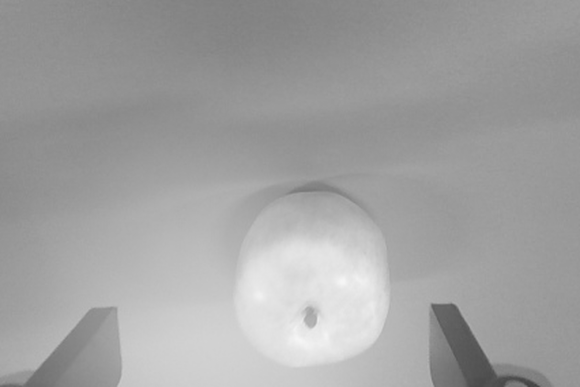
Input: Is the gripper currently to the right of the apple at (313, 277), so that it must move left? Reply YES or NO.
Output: NO
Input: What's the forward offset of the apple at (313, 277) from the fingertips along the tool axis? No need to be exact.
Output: approx. 69 mm
